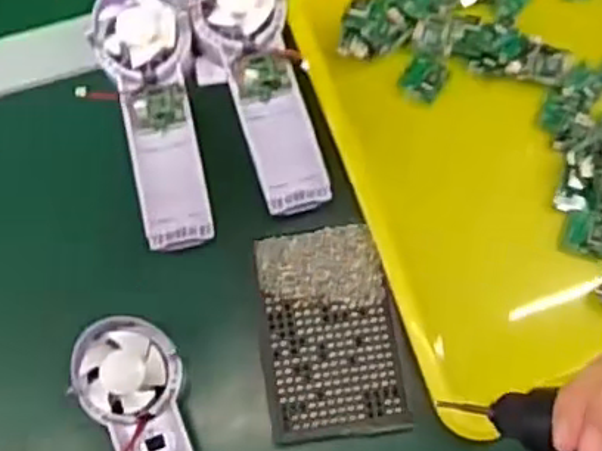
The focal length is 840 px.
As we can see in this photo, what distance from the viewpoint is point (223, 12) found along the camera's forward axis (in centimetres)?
56.8

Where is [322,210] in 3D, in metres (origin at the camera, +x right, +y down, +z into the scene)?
(0.014, -0.010, 0.548)

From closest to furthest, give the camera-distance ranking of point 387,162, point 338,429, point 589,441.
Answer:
1. point 589,441
2. point 338,429
3. point 387,162

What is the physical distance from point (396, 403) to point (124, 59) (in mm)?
283

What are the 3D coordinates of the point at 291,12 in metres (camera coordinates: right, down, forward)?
(-0.006, -0.145, 0.582)

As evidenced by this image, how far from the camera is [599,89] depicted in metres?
0.58

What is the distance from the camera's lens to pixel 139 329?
512mm

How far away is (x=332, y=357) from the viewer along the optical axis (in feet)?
1.74

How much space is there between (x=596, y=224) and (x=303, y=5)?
24.6 cm

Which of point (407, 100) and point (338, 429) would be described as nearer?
point (338, 429)

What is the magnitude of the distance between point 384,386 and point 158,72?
254 millimetres

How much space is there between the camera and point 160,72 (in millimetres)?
571

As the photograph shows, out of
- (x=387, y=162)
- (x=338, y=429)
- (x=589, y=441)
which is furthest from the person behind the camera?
(x=387, y=162)

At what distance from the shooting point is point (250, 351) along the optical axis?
0.58 meters

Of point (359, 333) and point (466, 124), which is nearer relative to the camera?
point (359, 333)

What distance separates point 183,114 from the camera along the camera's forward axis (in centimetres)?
56.1

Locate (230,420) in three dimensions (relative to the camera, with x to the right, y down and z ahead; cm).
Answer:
(-4.8, 13.3, 57.1)

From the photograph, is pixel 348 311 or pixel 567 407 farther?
pixel 348 311

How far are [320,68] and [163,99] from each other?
0.354 ft

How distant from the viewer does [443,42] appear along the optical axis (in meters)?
0.59

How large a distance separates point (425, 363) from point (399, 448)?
10.0 cm

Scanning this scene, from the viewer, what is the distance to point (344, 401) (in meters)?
0.52

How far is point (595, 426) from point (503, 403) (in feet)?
0.23
